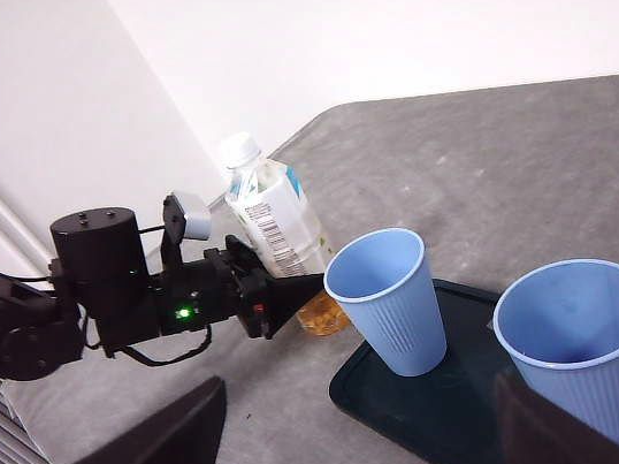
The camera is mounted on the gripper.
how far do the fingers have to go forward to get to the tray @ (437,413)
(Unit: centimeters) Round it. Just the number.
Answer:
22
Does the tray lie left or right of the jaws?
Answer:
right
In the gripper frame, how far must I translate up or down so I'm aligned with the tray? (Unit: centimeters) Round it.
Answer:
17 down
